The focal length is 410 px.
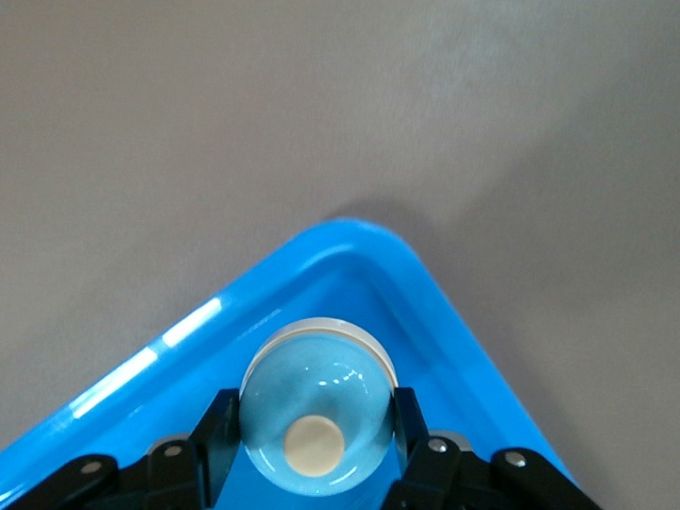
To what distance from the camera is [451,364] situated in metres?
0.182

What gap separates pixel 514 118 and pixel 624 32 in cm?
6.2

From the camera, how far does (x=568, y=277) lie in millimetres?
205

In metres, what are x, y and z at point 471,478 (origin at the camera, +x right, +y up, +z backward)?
(0.033, -0.058, -0.106)

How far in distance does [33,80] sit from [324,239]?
16.9 cm

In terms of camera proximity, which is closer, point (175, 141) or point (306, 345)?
point (306, 345)

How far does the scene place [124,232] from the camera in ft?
0.688

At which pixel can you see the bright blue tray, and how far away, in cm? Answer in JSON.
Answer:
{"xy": [425, 292], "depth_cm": 17.6}

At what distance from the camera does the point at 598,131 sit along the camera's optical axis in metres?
0.196

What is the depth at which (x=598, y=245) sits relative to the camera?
0.202m

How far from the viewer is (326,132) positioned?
201mm

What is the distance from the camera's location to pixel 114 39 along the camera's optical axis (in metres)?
0.199

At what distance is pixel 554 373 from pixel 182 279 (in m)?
0.198

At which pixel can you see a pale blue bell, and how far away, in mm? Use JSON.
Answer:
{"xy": [316, 409], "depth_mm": 135}

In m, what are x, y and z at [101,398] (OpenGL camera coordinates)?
(-0.108, -0.064, -0.183)

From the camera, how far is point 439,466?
104 millimetres

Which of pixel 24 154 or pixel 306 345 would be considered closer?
pixel 306 345

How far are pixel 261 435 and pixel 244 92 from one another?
15.5 centimetres
